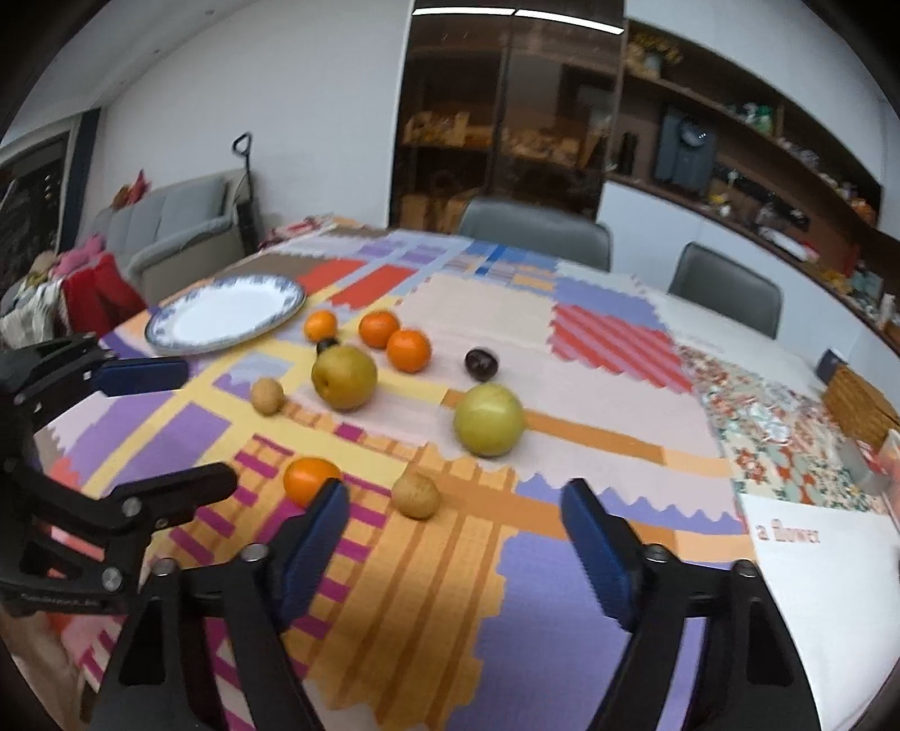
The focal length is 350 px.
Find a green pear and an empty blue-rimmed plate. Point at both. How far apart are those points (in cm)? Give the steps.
Green pear: pixel (488, 419), depth ≈ 21.8 cm
Empty blue-rimmed plate: pixel (225, 307), depth ≈ 36.7 cm
Offset in the image plane ≈ 33.9 cm
Depth offset = 36.7 - 21.8 = 14.9 cm
Total distance = √(offset in the image plane² + depth offset²) = √(33.9² + 14.9²) = 37.0 cm
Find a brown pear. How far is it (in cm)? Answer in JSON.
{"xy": [343, 375], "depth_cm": 23.0}
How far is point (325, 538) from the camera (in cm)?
9.0
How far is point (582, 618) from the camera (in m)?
0.146
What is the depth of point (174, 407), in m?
0.226
